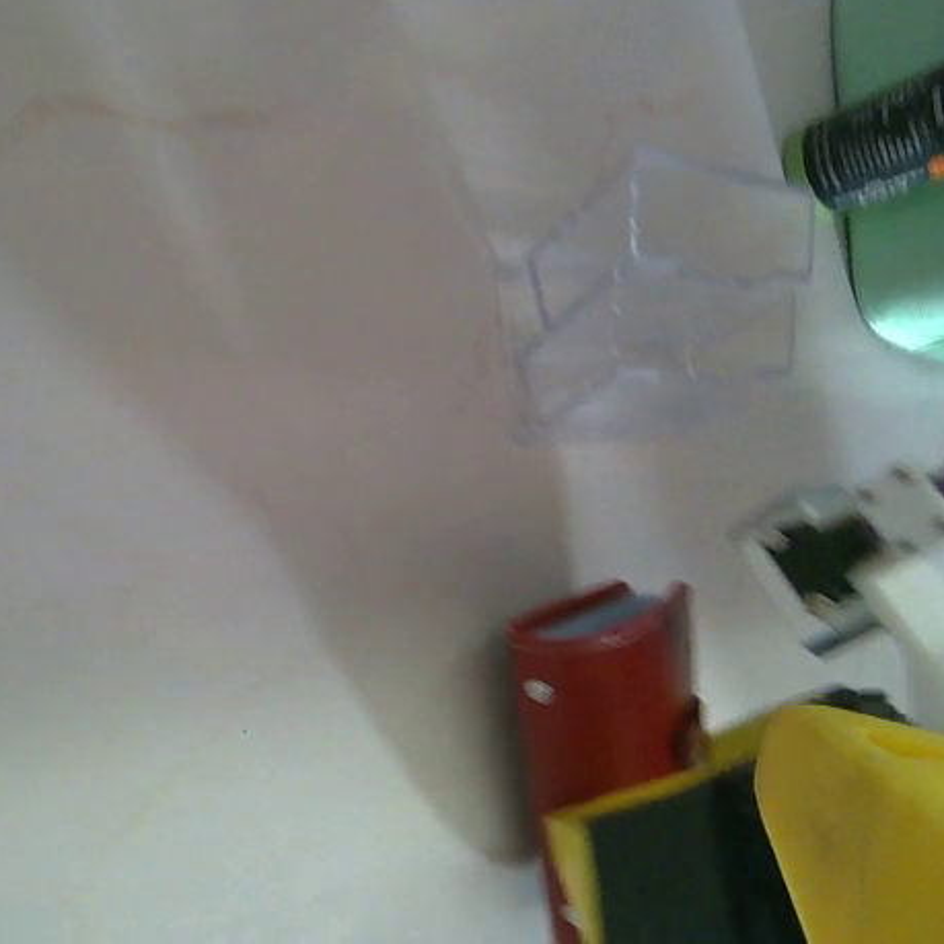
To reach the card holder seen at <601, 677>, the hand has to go right.
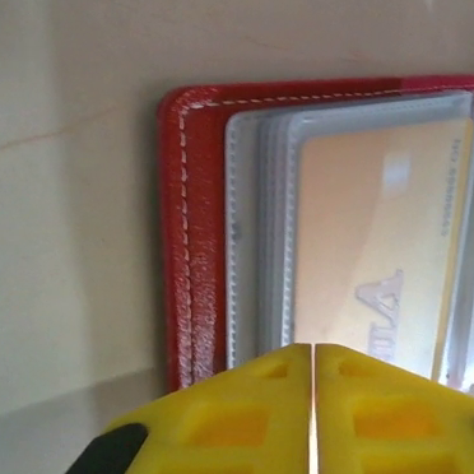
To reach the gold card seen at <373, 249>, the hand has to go right.
